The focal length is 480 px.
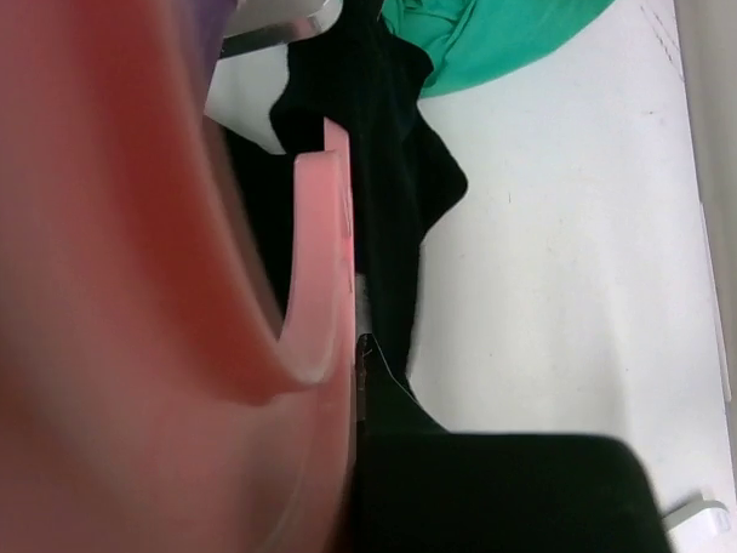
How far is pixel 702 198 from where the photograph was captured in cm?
57.2

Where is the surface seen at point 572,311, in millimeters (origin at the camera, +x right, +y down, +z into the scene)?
(207, 35, 486)

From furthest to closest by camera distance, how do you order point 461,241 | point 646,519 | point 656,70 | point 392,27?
1. point 656,70
2. point 461,241
3. point 392,27
4. point 646,519

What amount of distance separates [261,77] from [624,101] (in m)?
0.406

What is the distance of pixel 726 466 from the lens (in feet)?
1.773

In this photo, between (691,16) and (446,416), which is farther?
(691,16)

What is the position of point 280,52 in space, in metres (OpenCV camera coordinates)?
(-0.075, -0.191, 0.408)

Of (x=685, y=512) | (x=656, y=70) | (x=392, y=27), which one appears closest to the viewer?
(x=392, y=27)

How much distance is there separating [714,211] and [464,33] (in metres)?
0.376

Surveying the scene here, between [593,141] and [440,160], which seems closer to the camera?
[440,160]

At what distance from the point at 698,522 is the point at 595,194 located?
36.4 centimetres

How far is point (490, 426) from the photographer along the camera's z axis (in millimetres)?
440

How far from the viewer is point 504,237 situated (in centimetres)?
46.6

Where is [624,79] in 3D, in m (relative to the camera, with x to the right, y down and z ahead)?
(0.291, -0.224, 0.544)

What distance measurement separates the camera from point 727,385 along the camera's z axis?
1.828ft

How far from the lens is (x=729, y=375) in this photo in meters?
0.559

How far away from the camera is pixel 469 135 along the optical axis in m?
0.464

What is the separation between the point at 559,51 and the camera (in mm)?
514

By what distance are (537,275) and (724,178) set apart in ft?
0.962

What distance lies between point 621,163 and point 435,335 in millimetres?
299

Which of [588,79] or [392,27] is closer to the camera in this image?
[392,27]

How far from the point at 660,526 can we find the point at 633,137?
605 millimetres

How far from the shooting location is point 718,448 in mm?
538
